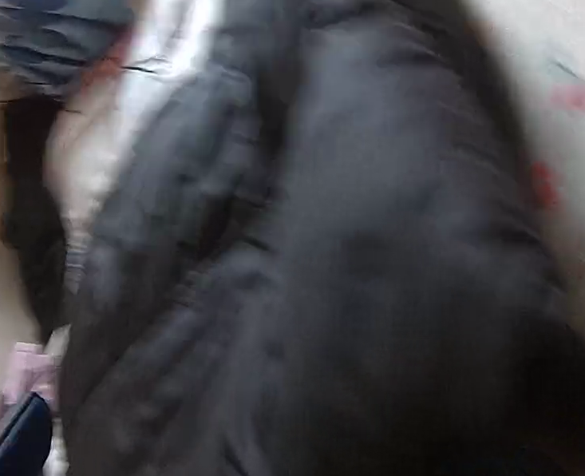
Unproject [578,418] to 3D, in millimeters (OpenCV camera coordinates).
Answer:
(64, 38, 91)

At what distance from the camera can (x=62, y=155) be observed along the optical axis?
103.7 cm

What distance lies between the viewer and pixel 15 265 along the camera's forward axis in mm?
1195

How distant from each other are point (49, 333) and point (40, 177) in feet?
1.223

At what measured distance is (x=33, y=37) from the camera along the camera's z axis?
100.3cm

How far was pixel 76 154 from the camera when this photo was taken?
1006mm

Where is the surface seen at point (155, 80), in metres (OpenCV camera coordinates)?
(-0.239, -0.283, 0.829)

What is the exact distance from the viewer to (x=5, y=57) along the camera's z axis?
1011mm

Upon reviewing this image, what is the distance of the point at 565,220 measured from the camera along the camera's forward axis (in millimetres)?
108

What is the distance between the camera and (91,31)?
1.038 metres

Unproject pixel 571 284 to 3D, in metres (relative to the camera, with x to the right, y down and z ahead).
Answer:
(0.067, 0.010, 0.105)

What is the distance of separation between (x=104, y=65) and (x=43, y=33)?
0.179 m

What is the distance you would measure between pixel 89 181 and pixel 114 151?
0.083m

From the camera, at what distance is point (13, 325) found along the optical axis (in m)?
1.097

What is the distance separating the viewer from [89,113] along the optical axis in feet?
3.330
